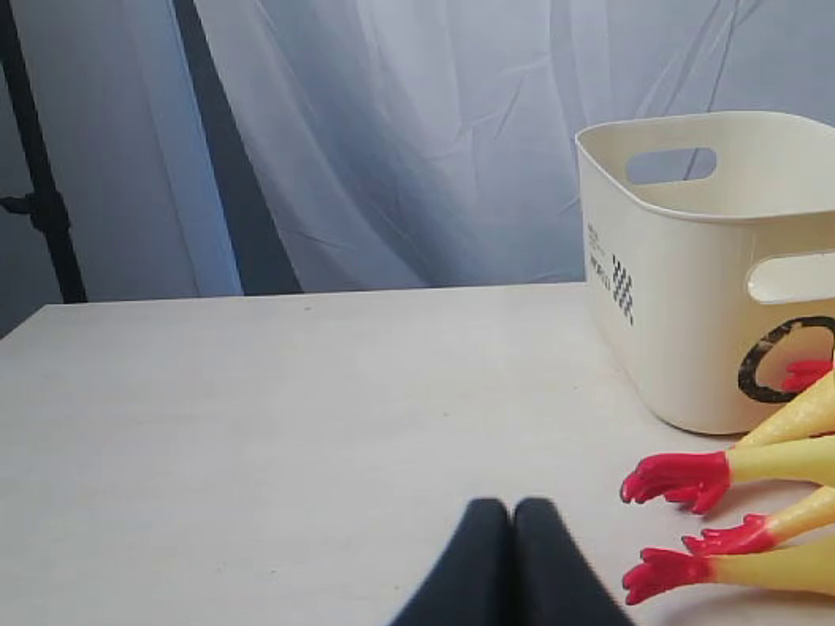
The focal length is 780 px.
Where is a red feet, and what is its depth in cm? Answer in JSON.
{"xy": [663, 569], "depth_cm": 33.6}
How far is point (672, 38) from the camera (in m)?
0.740
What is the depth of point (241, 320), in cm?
65.9
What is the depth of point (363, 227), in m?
0.957
